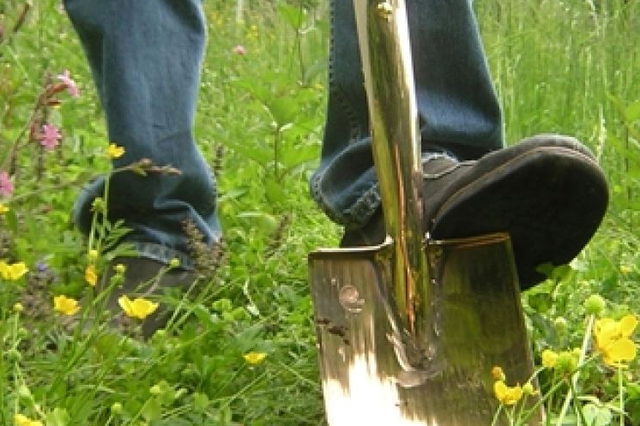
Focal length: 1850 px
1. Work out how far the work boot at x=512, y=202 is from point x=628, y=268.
~0.35 meters
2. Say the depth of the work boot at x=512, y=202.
~1.50 meters
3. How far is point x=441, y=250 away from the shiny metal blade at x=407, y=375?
~0.14 meters
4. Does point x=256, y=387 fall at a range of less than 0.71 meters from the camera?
no
